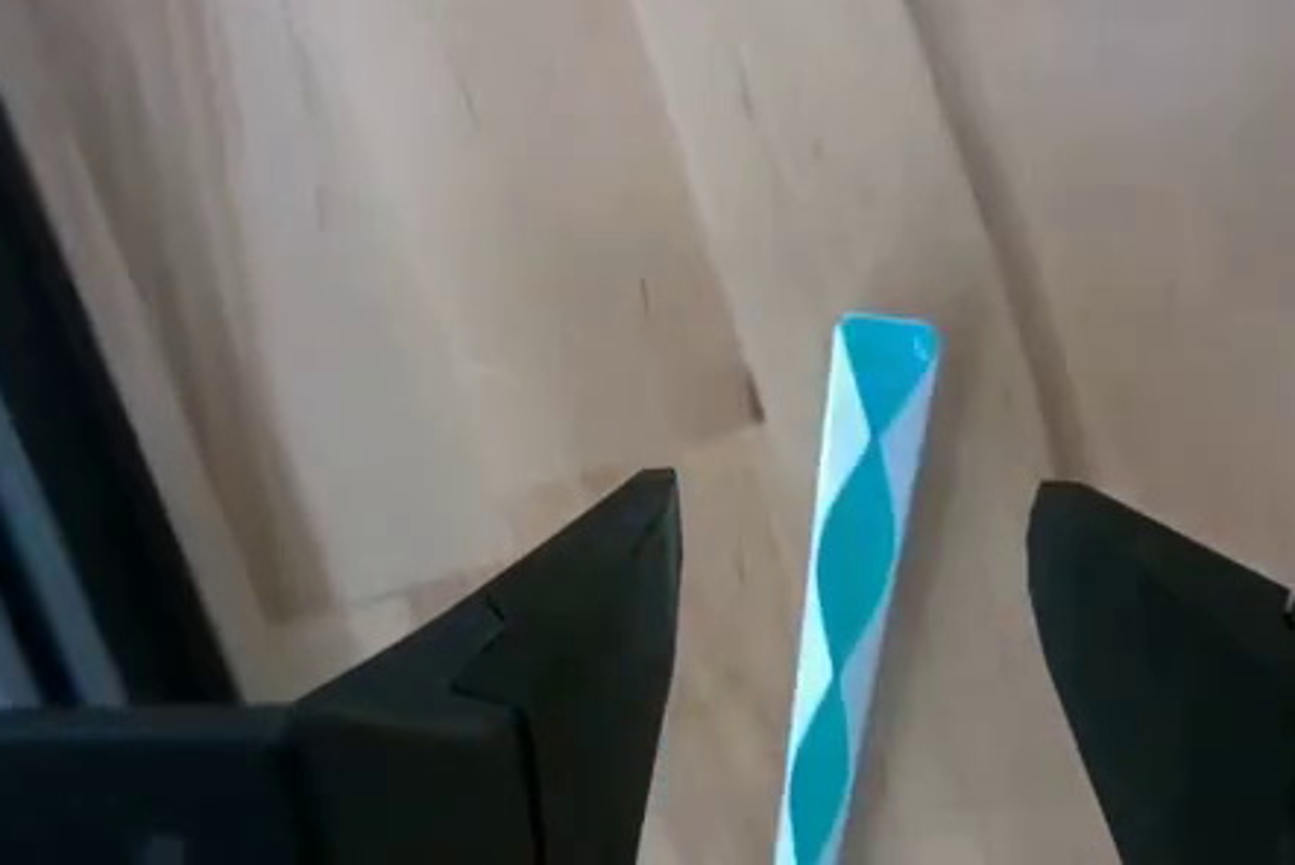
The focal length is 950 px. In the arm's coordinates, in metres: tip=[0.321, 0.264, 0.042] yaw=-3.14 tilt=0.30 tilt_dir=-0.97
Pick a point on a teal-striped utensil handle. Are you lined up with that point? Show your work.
Teal-striped utensil handle: pixel (856, 579)
Going straight down, the gripper lands at: (871, 472)
Error right in the image ≈ -0.002 m
Error up in the image ≈ -0.015 m
Image right, in the arm's axes = (cos(yaw), sin(yaw)) = (cos(-3.14), sin(-3.14)) = (-1.000, -0.002)
Image up, in the arm's axes = (-sin(yaw), cos(yaw)) = (0.002, -1.000)
Move = error right × image right + error up × image up = -0.002 × (-1.000, -0.002) + (-0.015) × (0.002, -1.000) = (0.002, 0.015) m
Goal = tip + move = (0.321, 0.264) + (0.002, 0.015) = (0.323, 0.279) m
Length of the move = √(0.002² + 0.015²) = 0.015 m
Lined up (within 0.02 m)? 0.015 < 0.02, so yes
